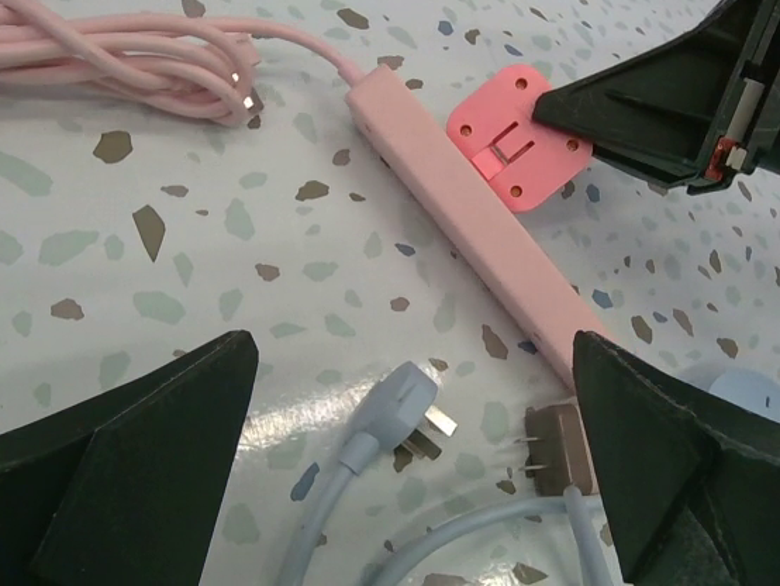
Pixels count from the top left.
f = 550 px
<question>As a shutter curtain closes across the frame starting from the right, which is hidden last, the light-blue three-pin plug @ (403,410) or the small two-pin plug @ (558,445)?
Options: the light-blue three-pin plug | the small two-pin plug</question>
<answer>the light-blue three-pin plug</answer>
<question>Scanning the photo from the right edge inward, does the light-blue three-pin plug @ (403,410) show up later than the small two-pin plug @ (558,445)?
Options: no | yes</question>
<answer>yes</answer>
